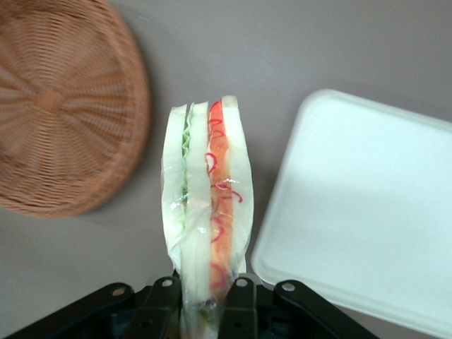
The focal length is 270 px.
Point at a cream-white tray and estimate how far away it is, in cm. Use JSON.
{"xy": [359, 211], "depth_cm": 35.6}
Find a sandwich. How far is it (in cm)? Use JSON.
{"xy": [206, 211], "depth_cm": 13.9}
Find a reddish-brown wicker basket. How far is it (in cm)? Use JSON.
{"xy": [61, 106], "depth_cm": 35.7}
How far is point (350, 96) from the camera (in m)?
0.331
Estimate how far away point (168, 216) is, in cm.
14.3
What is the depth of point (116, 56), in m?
0.335
